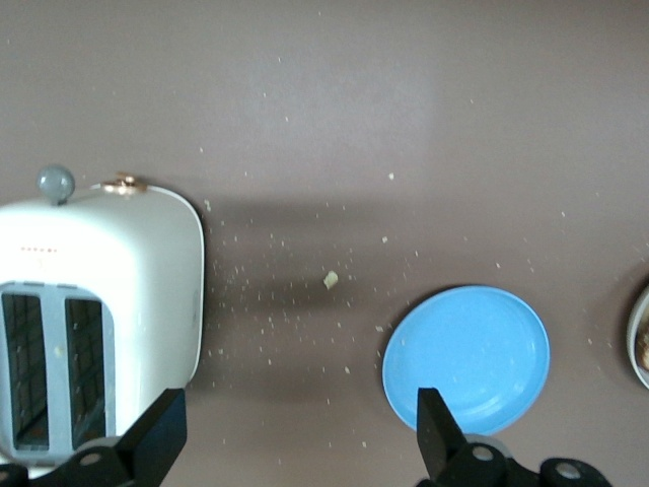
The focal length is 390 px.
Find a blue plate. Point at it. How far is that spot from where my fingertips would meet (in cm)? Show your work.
Where the fingertips would meet: at (303, 396), depth ≈ 16.4 cm
Blue plate: at (474, 344), depth ≈ 46.9 cm
Ahead = object depth - fingertip depth = 46.9 - 16.4 = 30.5 cm
Right of the fingertips ≈ 18.5 cm
Down from the fingertips ≈ 5.3 cm
Distance = √(ahead² + right² + down²) = √(30.5² + 18.5² + 5.3²) = 36.1 cm
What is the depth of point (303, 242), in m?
0.433
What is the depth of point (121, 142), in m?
0.397
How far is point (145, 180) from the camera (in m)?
0.407
